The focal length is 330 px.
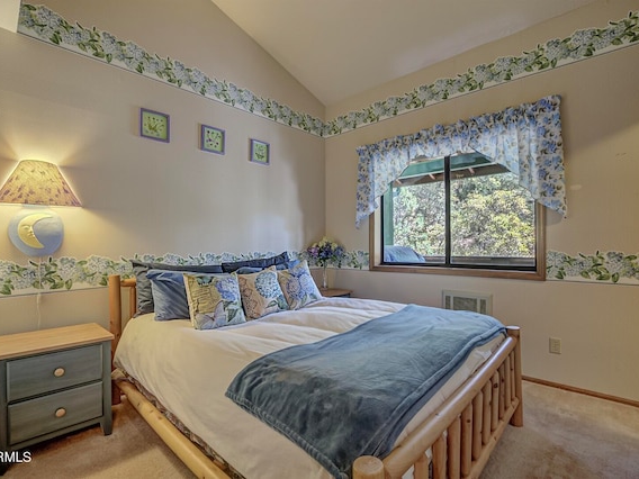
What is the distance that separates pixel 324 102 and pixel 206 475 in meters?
4.04

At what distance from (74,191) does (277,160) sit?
1.99 metres

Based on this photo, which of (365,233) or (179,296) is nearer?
(179,296)

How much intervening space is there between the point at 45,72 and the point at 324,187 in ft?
9.52

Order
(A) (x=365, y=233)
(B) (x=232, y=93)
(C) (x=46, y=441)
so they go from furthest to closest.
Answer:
(A) (x=365, y=233), (B) (x=232, y=93), (C) (x=46, y=441)

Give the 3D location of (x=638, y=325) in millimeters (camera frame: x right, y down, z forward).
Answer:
(2285, 617, 2461)

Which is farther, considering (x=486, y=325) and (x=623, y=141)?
(x=623, y=141)

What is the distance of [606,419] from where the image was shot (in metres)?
2.24

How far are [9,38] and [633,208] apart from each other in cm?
436

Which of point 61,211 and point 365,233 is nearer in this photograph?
point 61,211

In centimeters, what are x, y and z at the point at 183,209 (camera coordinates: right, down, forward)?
(-118, -26, 287)

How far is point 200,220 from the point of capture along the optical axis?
2.99m

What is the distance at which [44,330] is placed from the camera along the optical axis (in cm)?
211

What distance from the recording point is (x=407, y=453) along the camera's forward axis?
98 centimetres

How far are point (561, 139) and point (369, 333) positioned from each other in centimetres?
229

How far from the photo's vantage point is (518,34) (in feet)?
9.60

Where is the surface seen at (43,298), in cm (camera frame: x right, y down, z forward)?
(-182, 39, 214)

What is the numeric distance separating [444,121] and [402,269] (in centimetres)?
156

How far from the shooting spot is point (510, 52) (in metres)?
2.98

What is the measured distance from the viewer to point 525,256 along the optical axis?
9.94ft

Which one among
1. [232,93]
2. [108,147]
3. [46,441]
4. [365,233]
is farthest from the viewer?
[365,233]

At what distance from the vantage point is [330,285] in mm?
4276

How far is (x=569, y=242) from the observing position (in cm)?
272
